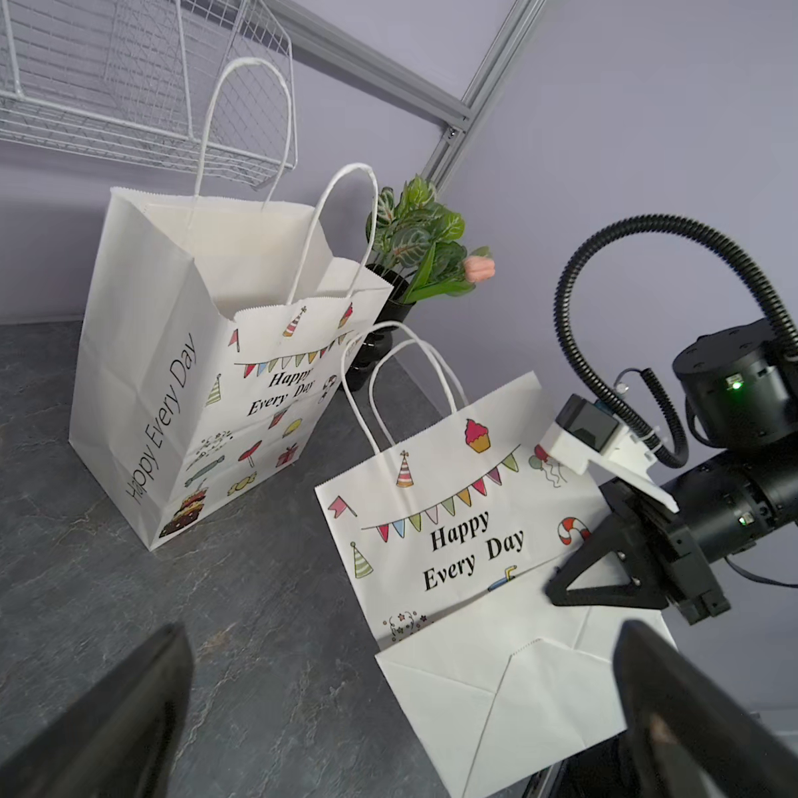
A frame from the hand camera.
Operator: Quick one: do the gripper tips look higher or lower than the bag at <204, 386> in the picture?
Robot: lower
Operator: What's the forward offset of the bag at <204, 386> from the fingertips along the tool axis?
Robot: 23.1 centimetres
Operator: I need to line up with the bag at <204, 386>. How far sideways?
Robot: left by 13.8 centimetres
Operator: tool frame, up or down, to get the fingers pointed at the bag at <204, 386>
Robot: down
